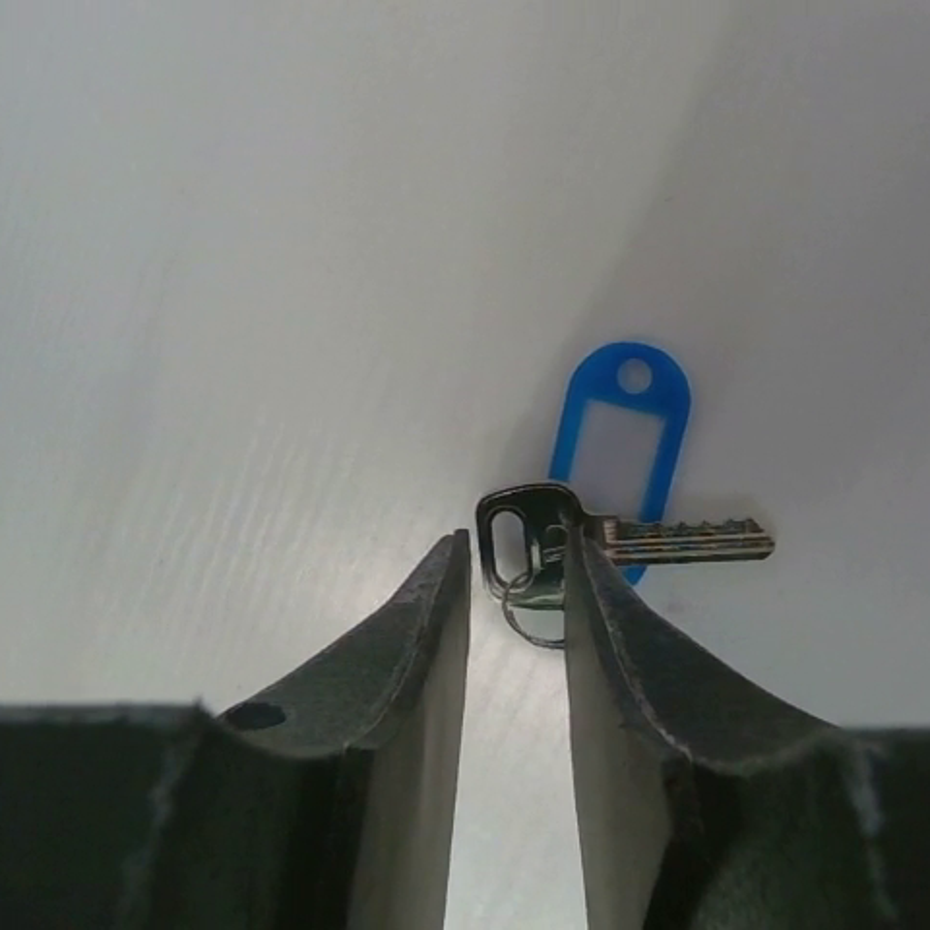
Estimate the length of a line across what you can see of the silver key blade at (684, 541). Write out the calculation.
Actual size ~ 3.1 cm
Edge pixels: (603, 541), (774, 541)
Size in the image = 774 - 603 = 171 px
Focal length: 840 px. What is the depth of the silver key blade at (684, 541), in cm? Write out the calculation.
Distance = focal length * actual size / size in the image = 840 * 3.1 / 171 = 15.2 cm
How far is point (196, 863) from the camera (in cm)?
3.3
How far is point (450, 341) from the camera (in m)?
0.159
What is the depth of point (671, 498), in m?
0.154
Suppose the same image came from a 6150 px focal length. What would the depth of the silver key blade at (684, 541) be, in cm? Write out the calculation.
Distance = focal length * actual size / size in the image = 6150 * 3.1 / 171 = 111.5 cm
